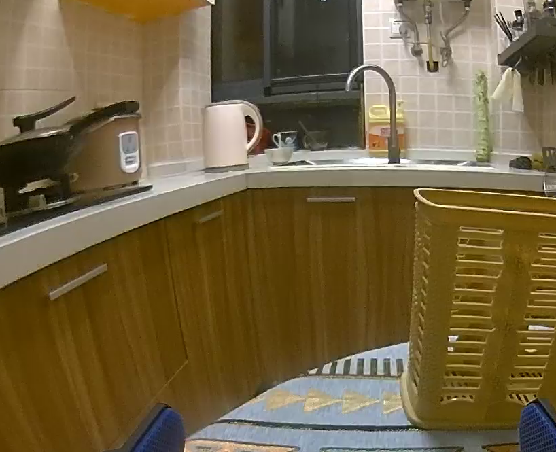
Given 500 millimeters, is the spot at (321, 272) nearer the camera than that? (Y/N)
N
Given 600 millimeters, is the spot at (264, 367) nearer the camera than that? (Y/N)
N
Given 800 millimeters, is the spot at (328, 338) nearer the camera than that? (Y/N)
N
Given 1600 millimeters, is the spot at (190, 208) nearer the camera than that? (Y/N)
Y
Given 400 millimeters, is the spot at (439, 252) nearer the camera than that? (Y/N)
Y
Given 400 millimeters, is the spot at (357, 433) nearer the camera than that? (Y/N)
Y
